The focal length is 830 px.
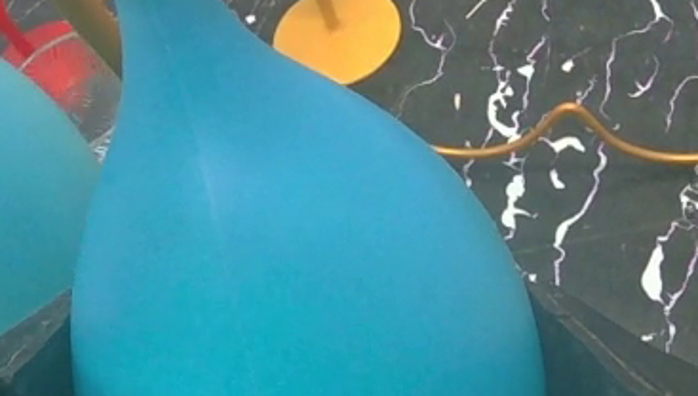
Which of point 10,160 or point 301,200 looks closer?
point 301,200

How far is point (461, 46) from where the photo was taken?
45.1 cm

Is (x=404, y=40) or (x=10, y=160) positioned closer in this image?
(x=10, y=160)

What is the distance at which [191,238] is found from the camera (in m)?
0.092

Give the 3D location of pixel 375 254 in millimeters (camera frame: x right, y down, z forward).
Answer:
(3, 6, 95)

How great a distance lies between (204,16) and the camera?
0.089 metres

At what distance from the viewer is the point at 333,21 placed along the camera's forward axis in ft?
1.529

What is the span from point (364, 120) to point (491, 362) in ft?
0.111

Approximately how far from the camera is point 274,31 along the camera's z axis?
487mm

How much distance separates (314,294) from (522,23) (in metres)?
0.386

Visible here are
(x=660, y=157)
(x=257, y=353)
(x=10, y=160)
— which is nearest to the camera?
(x=257, y=353)

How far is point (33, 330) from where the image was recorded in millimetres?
112

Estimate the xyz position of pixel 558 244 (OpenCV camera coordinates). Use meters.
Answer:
(0.096, 0.021, 0.383)

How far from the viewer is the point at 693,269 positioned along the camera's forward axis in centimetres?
36.3

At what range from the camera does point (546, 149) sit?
1.341 ft

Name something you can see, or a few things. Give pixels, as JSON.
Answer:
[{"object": "darker blue wine glass", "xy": [305, 356]}]

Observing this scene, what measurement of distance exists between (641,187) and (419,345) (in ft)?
1.048

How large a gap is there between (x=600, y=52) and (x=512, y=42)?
0.150ft
